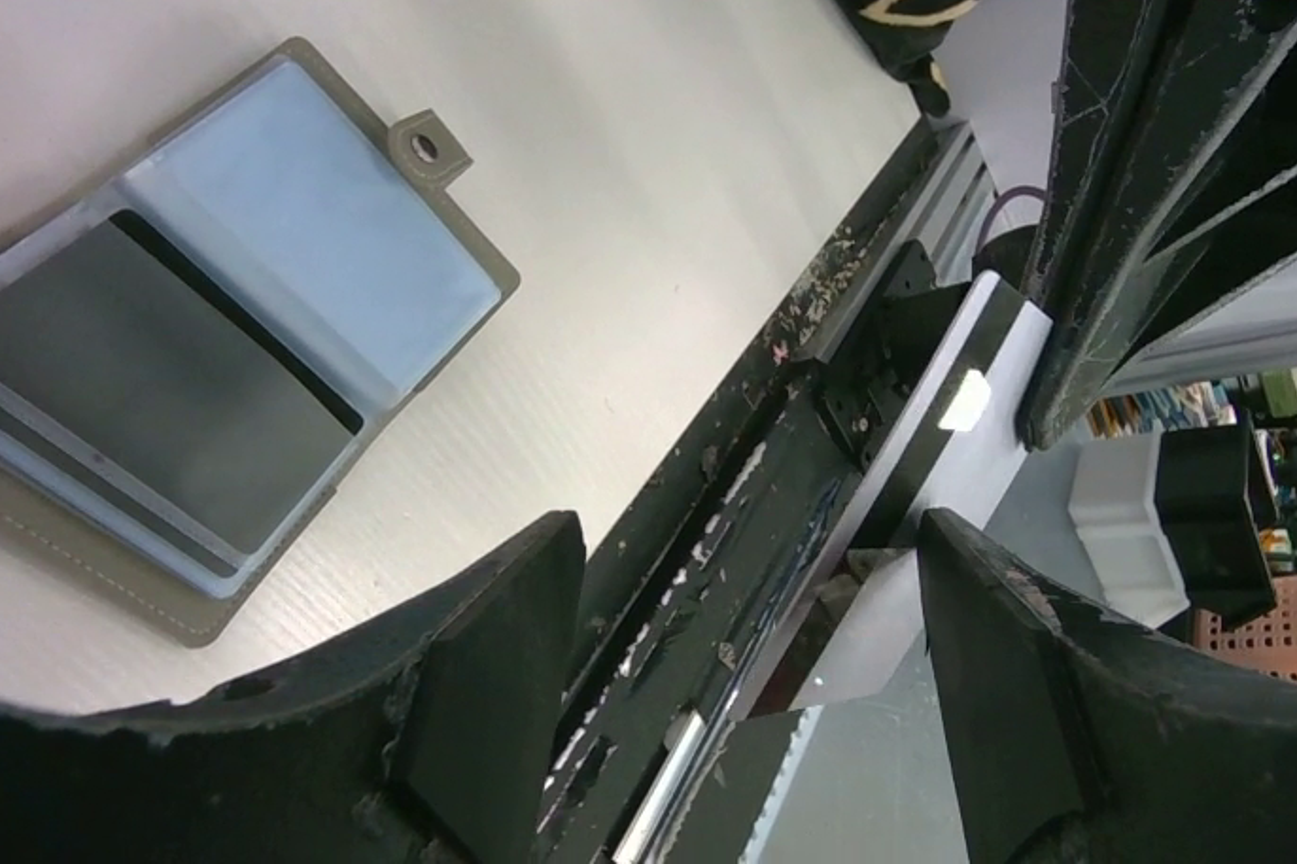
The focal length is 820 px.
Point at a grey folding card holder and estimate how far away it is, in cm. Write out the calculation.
Position in the image: (201, 333)
Edges: (13, 540), (377, 117)
Span in the image = √((377 − 13)² + (540 − 117)²) = 558 px
Real span ≈ 15.5 cm
Depth = focal length × real span / span in the image = 820 × 15.5 / 558 = 22.8 cm
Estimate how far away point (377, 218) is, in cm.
26.4
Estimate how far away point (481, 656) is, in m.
0.087
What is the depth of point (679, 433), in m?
0.391
